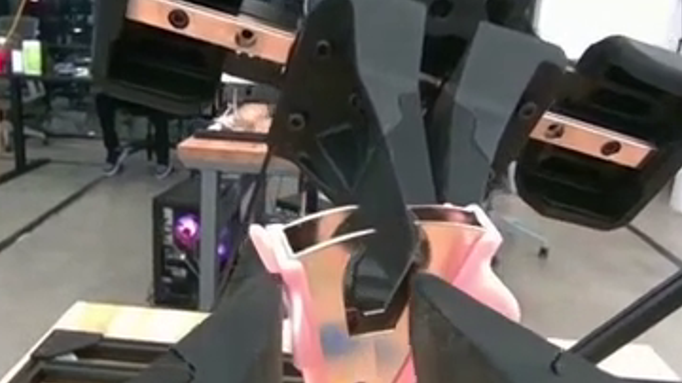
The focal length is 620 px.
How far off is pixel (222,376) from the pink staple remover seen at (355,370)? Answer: Going straight from the pink staple remover seen at (355,370) to pixel (222,376) covers 7.2 cm.
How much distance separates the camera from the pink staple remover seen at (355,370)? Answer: The distance between the lens and the pink staple remover seen at (355,370) is 13.5 cm.
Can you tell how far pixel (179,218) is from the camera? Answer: The z-distance from the camera to pixel (179,218) is 243.6 cm.
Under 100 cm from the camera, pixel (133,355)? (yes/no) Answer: yes
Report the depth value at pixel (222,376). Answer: The depth of pixel (222,376) is 6.7 cm.
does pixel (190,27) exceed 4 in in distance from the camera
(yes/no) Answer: yes
